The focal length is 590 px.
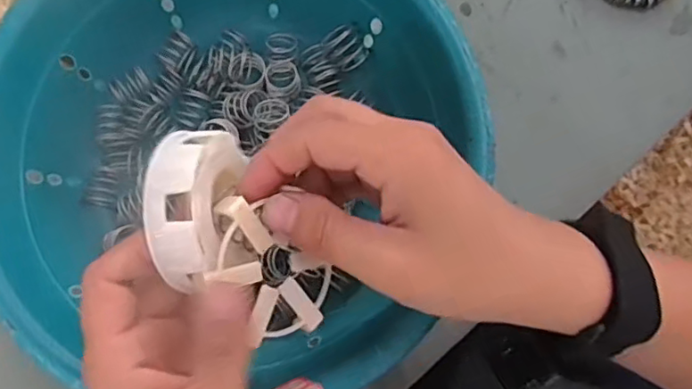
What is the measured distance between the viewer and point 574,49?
1.332 feet

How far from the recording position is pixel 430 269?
0.716ft

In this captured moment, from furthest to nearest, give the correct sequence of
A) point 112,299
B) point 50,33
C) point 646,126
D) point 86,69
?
point 646,126, point 86,69, point 50,33, point 112,299

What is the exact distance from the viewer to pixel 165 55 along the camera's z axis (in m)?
0.358

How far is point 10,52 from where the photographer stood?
296 mm

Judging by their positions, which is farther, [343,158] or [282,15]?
[282,15]

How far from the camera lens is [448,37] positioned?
1.024ft

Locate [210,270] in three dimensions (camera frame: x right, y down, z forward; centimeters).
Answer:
(-5.2, 2.9, 22.4)

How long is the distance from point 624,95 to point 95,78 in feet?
1.127

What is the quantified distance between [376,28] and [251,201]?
0.164 metres

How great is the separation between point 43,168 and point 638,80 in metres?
0.380

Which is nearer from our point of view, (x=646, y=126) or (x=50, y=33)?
(x=50, y=33)

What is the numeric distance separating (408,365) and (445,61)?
18.3 centimetres

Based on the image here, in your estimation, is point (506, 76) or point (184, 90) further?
point (506, 76)

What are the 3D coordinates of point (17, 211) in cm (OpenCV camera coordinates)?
(-17.4, 0.9, 30.3)

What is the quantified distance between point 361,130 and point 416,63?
130mm

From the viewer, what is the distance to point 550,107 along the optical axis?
1.331 feet

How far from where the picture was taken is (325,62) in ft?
1.204

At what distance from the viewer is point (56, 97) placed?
12.97 inches

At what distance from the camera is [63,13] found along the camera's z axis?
0.313 meters

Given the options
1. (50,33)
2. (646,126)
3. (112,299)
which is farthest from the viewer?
(646,126)

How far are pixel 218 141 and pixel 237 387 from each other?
0.316 ft

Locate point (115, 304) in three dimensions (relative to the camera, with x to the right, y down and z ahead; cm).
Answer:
(-8.6, 4.1, 21.7)
